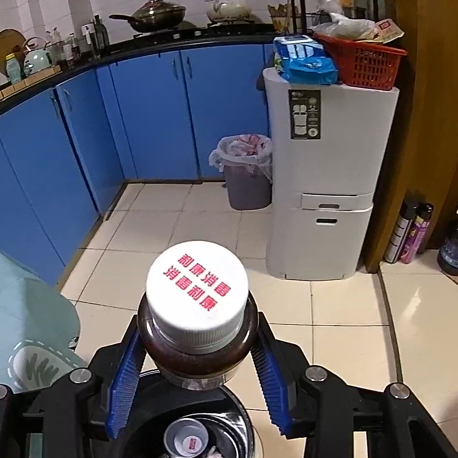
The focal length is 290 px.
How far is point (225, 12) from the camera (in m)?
1.065
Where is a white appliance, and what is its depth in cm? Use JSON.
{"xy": [330, 134], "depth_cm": 63.9}
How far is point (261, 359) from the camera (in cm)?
9.3
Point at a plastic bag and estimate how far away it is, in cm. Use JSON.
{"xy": [251, 151], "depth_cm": 124.5}
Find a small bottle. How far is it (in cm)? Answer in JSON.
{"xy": [13, 68], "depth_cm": 114.6}
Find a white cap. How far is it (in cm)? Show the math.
Location: (196, 283)
Opposite edges: (197, 241), (197, 353)
Apparent span = 353 - 241 = 112 px
Real span: about 3.4 cm
Depth = focal length * real span / apparent span = 290 * 3.4 / 112 = 8.8 cm
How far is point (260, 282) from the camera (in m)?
1.050
